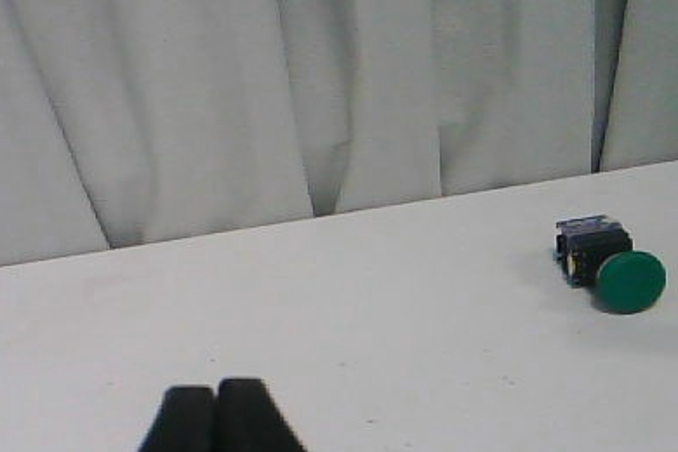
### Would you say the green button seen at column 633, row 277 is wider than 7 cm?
no

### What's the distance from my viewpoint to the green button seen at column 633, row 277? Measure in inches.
19.5 in

